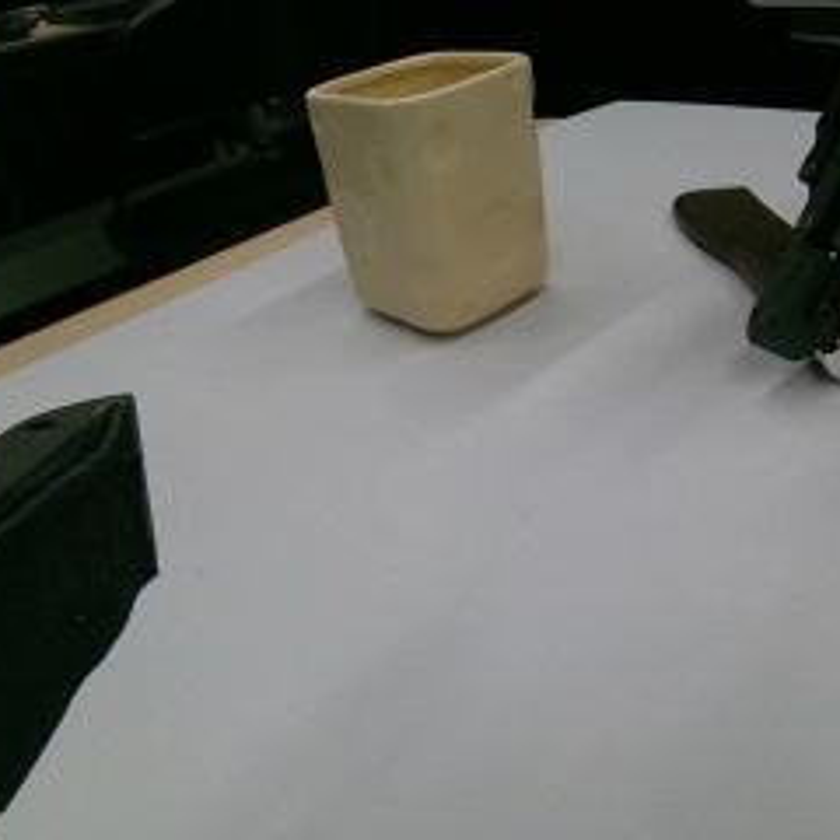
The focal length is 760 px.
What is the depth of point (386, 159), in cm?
31.8
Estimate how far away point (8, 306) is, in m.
1.499
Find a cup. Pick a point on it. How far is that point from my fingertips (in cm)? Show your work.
Where the fingertips would meet: pixel (534, 471), depth: about 11.4 cm
Cup: pixel (421, 120), depth: about 30.3 cm
Ahead = object depth - fingertip depth = 30.3 - 11.4 = 18.9 cm
Right of the fingertips: about -2.9 cm
Down from the fingertips: about -12.7 cm
Total distance = sqrt(ahead^2 + right^2 + down^2) = sqrt(18.9^2 + (-2.9)^2 + (-12.7)^2) = 23.0 cm
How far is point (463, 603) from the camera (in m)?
0.228
